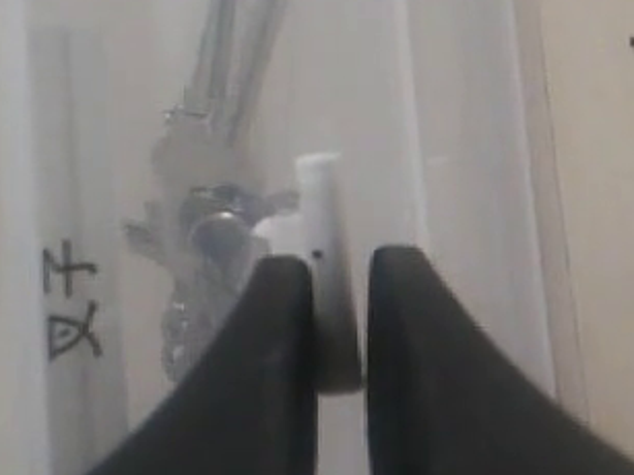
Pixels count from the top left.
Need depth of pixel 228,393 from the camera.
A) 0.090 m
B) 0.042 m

A

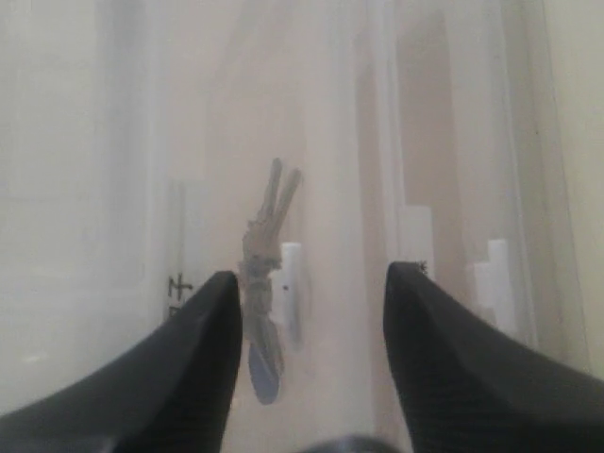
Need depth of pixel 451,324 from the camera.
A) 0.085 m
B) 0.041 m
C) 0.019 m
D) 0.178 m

A

